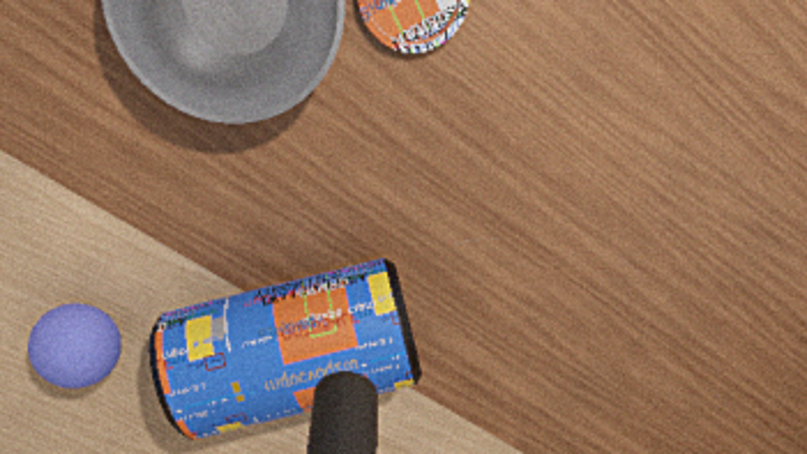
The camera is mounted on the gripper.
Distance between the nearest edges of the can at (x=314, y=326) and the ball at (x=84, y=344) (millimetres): 23
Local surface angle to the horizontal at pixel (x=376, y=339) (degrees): 16
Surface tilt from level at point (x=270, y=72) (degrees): 43
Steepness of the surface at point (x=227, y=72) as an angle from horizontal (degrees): 39
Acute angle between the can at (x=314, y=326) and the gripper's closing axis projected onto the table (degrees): 12
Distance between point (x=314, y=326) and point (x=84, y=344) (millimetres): 114
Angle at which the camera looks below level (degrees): 71
